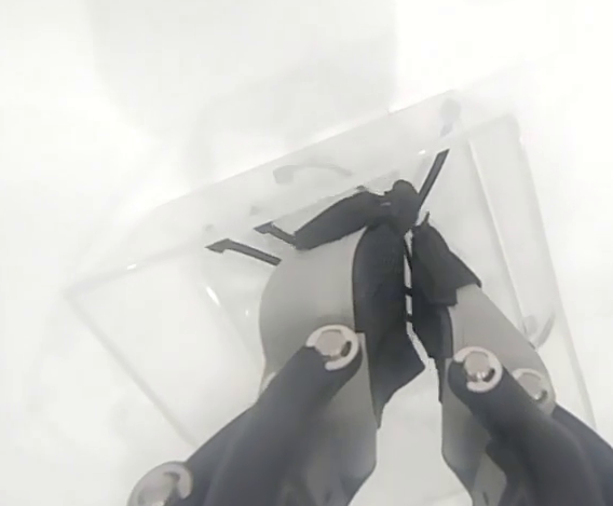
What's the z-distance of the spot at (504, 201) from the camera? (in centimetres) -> 13.1
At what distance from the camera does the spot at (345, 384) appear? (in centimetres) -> 8.8
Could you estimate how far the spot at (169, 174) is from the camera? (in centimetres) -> 13.7
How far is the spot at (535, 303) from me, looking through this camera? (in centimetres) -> 14.5
